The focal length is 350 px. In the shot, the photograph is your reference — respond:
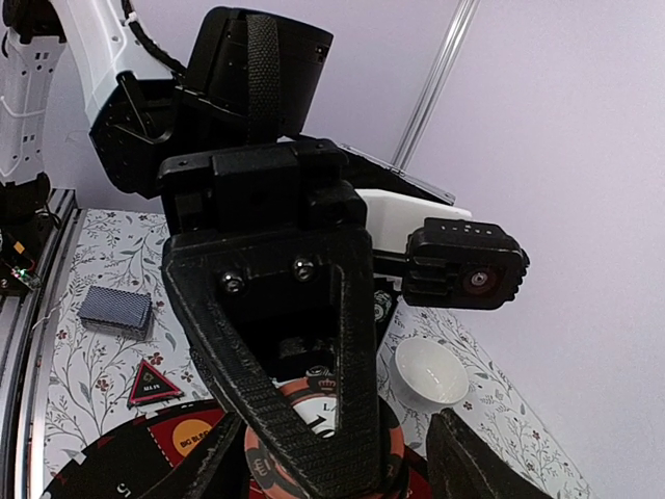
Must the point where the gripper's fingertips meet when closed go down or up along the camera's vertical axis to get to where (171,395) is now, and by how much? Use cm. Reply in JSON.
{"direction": "down", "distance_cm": 11.1}

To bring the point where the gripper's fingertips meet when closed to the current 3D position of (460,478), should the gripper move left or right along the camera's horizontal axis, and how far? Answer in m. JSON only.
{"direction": "right", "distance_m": 0.028}

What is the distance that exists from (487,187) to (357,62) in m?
0.376

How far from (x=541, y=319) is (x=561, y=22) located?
56.6 centimetres

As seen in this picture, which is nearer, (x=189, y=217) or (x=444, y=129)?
(x=189, y=217)

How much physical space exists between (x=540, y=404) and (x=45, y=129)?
104.9 centimetres

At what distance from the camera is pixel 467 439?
0.071m

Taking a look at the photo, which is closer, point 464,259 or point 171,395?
point 464,259

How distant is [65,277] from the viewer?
0.413 m

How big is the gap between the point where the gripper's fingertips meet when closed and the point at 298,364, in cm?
2.6

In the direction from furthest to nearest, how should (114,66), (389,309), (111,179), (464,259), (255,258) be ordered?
1. (389,309)
2. (111,179)
3. (114,66)
4. (464,259)
5. (255,258)

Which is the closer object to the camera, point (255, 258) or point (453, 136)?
point (255, 258)

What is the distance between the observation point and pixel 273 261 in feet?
0.322

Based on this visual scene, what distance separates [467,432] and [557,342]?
1.848 ft

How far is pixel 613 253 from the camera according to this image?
0.432 m

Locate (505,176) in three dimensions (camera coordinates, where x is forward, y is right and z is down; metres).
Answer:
(0.621, 0.332, -0.137)

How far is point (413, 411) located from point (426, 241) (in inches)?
15.88

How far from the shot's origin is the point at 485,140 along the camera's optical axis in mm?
661

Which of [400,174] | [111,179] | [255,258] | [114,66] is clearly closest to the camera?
[255,258]

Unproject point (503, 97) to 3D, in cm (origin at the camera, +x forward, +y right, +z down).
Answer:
(62.2, 34.6, -30.6)

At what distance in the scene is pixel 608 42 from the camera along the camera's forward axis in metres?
0.414

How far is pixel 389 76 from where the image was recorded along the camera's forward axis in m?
0.728

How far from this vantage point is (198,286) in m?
0.090

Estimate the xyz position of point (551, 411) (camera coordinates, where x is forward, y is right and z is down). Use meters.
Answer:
(0.487, 0.375, 0.282)

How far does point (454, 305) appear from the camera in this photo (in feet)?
0.480

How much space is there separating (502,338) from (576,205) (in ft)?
0.910

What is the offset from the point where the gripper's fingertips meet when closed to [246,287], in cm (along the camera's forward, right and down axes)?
(0.2, -2.5, -4.1)
